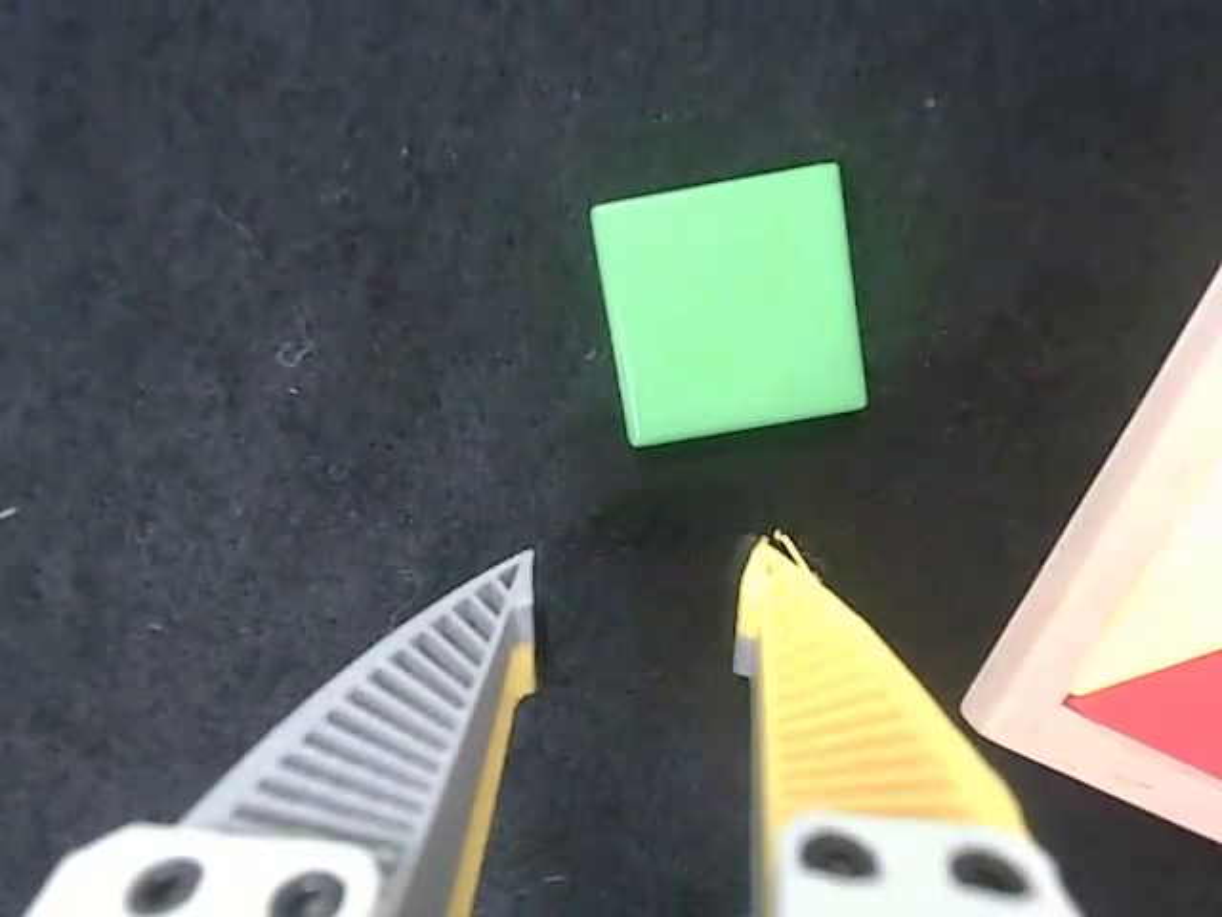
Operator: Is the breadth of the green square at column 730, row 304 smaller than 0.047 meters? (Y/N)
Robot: Y
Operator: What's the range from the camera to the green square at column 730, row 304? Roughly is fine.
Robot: 0.12 meters
